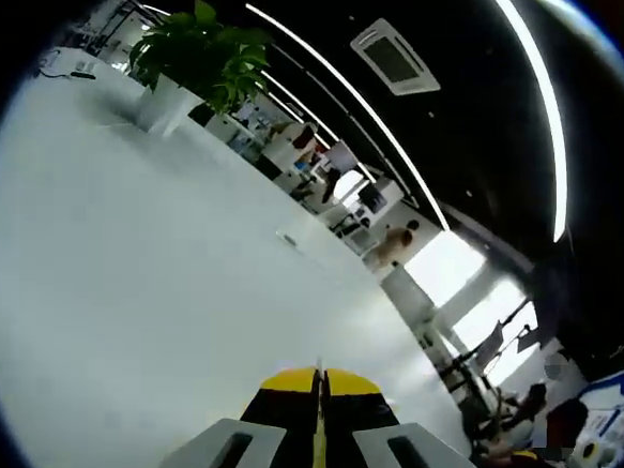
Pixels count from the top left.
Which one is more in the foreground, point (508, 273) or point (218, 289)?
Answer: Point (218, 289)
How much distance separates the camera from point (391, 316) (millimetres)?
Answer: 774 mm
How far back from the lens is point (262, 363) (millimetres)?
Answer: 189 mm
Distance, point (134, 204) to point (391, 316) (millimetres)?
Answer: 837 mm
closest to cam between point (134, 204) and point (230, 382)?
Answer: Point (230, 382)
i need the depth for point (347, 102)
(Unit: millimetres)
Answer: 4396 mm
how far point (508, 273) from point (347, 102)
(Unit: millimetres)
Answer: 5045 mm
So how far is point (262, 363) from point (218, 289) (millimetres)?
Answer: 93 mm
